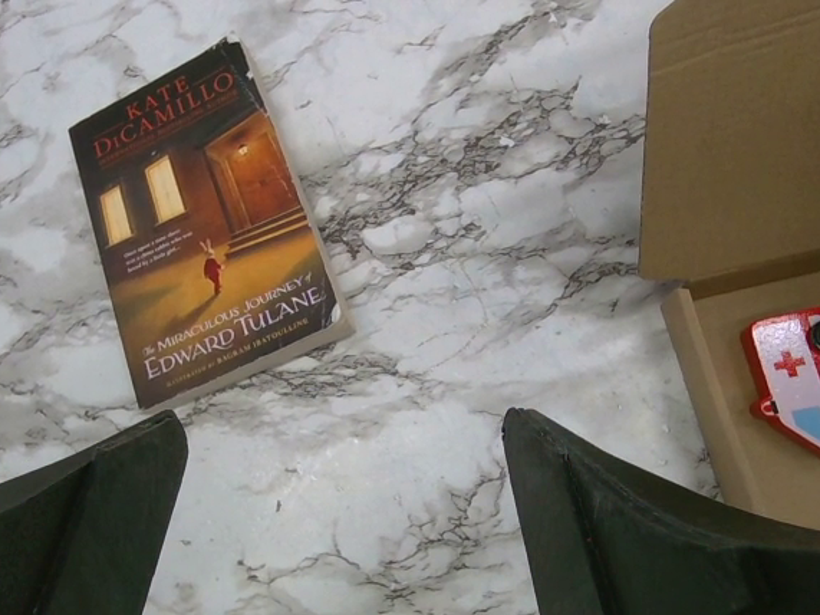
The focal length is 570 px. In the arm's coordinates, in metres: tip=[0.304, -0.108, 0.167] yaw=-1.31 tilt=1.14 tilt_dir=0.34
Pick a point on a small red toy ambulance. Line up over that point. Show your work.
Small red toy ambulance: at (786, 345)
Where the gripper would land: (405, 460)
Error right in the picture ≈ 0.181 m
Error up in the picture ≈ 0.048 m
Picture right, in the arm's axes = (cos(yaw), sin(yaw)) = (cos(-1.31), sin(-1.31)) = (0.258, -0.966)
Picture up, in the arm's axes = (-sin(yaw), cos(yaw)) = (0.966, 0.258)
Move = error right · picture right + error up · picture up = 0.181 · (0.258, -0.966) + 0.048 · (0.966, 0.258) = (0.093, -0.162) m
New position = tip + move = (0.304, -0.108) + (0.093, -0.162) = (0.397, -0.270) m
Length of the move = √(0.093² + (-0.162)²) = 0.187 m
Lined up before the move (within 0.02 m)? 0.187 ≥ 0.02, so no
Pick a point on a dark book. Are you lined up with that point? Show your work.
Dark book: at (224, 288)
Where the gripper would land: (405, 460)
Error right in the picture ≈ -0.097 m
Error up in the picture ≈ 0.094 m
Picture right, in the arm's axes = (cos(yaw), sin(yaw)) = (cos(-1.31), sin(-1.31)) = (0.258, -0.966)
Picture up, in the arm's axes = (-sin(yaw), cos(yaw)) = (0.966, 0.258)
Move = error right · picture right + error up · picture up = -0.097 · (0.258, -0.966) + 0.094 · (0.966, 0.258) = (0.066, 0.118) m
New position = tip + move = (0.304, -0.108) + (0.066, 0.118) = (0.370, 0.010) m
Length of the move = √(0.066² + 0.118²) = 0.135 m
Lined up (within 0.02 m)? 0.135 ≥ 0.02, so no
